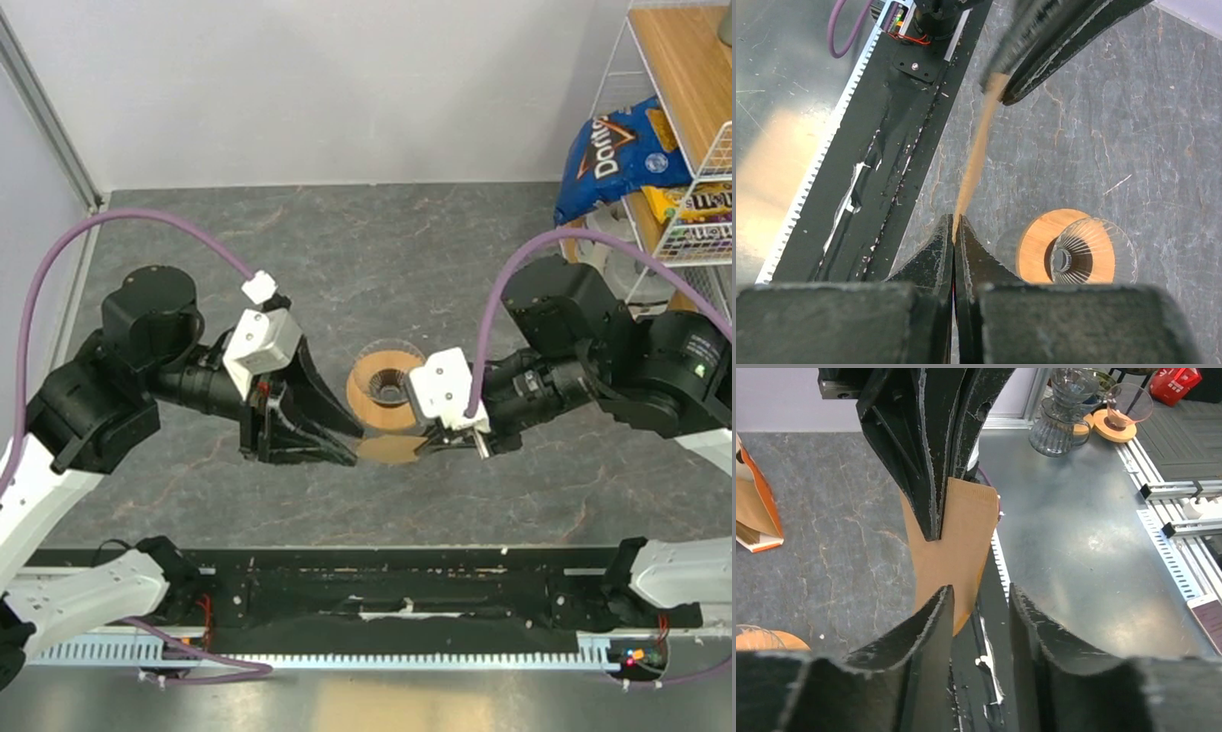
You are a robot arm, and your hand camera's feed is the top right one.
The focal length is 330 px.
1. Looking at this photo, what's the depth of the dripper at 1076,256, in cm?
39.7 centimeters.
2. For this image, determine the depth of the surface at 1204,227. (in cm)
62.2 centimeters.
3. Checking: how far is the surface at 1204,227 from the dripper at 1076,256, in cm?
37.0 centimeters.
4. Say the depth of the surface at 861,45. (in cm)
50.0 centimeters.
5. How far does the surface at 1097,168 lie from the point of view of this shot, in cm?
58.0 centimeters.
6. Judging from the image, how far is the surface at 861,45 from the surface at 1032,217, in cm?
37.8 centimeters.
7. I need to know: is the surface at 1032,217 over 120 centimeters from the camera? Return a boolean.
False
